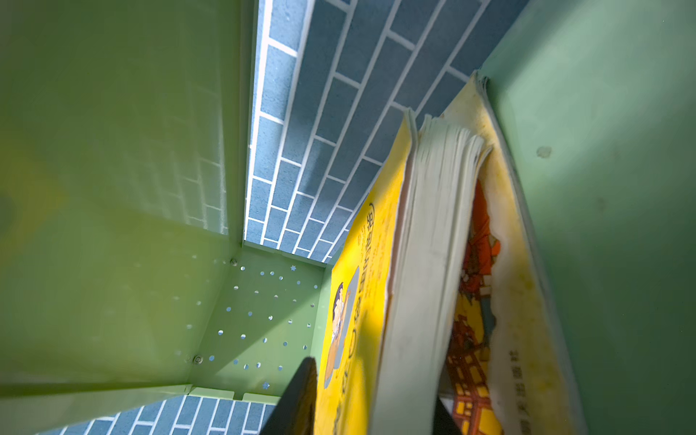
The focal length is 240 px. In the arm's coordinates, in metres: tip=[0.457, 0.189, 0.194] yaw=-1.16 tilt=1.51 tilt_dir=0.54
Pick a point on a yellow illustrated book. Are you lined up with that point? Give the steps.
Yellow illustrated book: at (489, 264)
Where the gripper would land, going straight down: (454, 390)
Offset right in the picture: about 0.044 m
Offset up in the picture: about 0.029 m
Picture right, in the arm's axes = (cos(yaw), sin(yaw)) = (cos(-1.16), sin(-1.16)) = (0.399, -0.917)
Picture up, in the arm's axes = (-sin(yaw), cos(yaw)) = (0.917, 0.399)
Move = offset right * picture right + offset up * picture up = 0.044 * (0.399, -0.917) + 0.029 * (0.917, 0.399) = (0.044, -0.029) m
New position = tip + move = (0.457, 0.189) + (0.044, -0.029) = (0.501, 0.160) m
Length of the move = sqrt(0.044^2 + (-0.029)^2) = 0.053 m
Lined up (within 0.02 m)? 0.053 >= 0.02, so no
